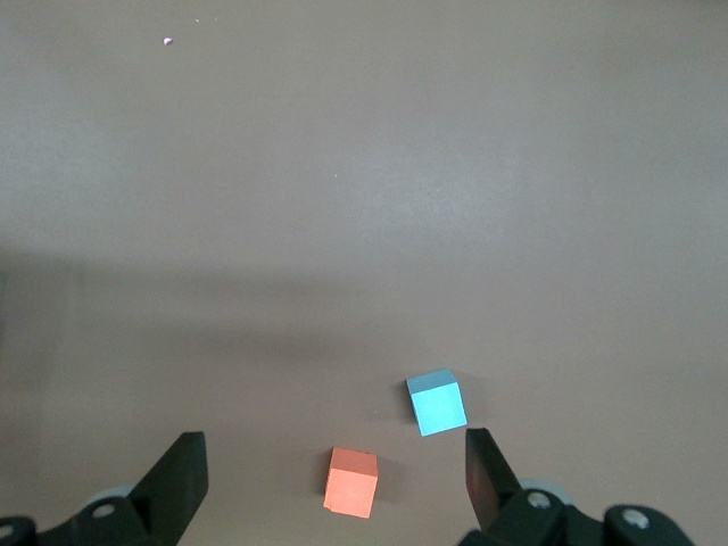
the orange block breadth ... 6.2 cm.
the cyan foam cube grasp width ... 5.9 cm.
